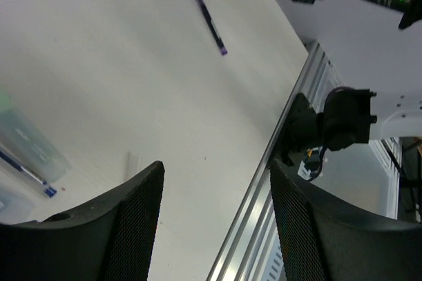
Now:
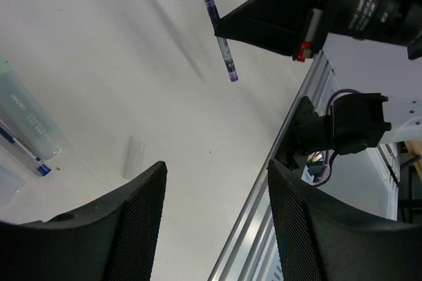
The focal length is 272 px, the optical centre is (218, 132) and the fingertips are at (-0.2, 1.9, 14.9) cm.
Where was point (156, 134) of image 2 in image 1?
[152, 146]
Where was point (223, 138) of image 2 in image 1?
[218, 142]
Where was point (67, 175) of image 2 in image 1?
[72, 194]
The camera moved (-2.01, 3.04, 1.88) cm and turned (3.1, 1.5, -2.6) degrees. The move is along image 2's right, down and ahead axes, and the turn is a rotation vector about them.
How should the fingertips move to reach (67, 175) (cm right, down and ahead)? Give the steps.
In image 1: (72, 194)
Lens distortion: small
Corrected for the turn = (72, 194) rotated by (-3.1, -1.5, 2.6) degrees = (58, 204)
Disparity in y = 204 - 175 = 29 px
Pixels from centre = 204 - 132 = 72 px
Depth = (focal length · move down - pixels from centre · move ahead) / disparity = (272 · 3.04 - 72 · 1.88) / 29 = (826.88 - 135.36) / 29 = 691.52 / 29 = 23.8 cm
Right of the camera = (x - centre x) · depth / focal length = (67 - 218) · 23.8 / 272 = -13.2 cm
Down from the camera = (y - centre y) · depth / focal length = (175 - 132) · 23.8 / 272 = 3.8 cm
Offset = (right, down, depth) - fingertips = (-13.2, 3.8, 23.8) - (-0.2, 1.9, 14.9) = (-13.0, 1.9, 8.9) cm
Would the fingertips close on that exact spot? no
